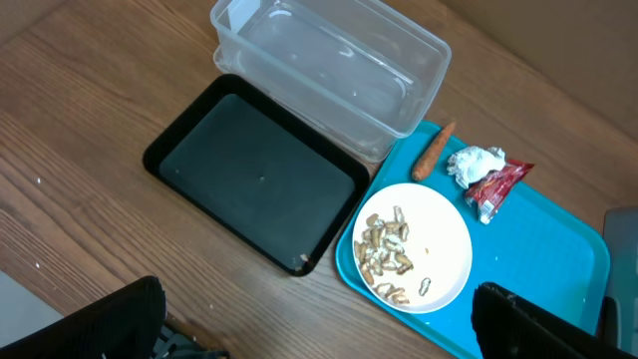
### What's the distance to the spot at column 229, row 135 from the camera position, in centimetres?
Its depth is about 48.3 cm.

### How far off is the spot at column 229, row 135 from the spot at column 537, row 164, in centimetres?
About 54.2 cm.

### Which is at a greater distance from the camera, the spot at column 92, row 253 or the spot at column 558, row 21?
The spot at column 558, row 21 is deeper.

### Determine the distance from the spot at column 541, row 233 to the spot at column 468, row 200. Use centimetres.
They're about 15.3 cm apart.

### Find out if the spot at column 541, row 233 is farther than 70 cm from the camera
nope

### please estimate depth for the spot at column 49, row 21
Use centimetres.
Looks like 48.1 cm.

